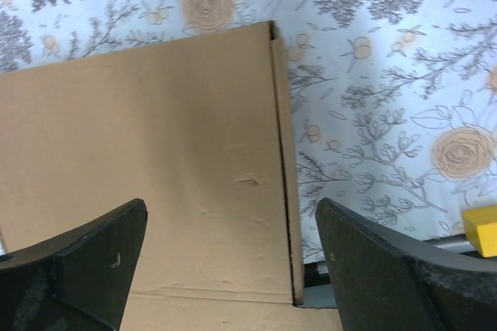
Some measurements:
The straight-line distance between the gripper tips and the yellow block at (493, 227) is 18.8 cm.
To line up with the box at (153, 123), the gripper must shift left.
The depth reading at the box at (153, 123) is 19.9 cm.
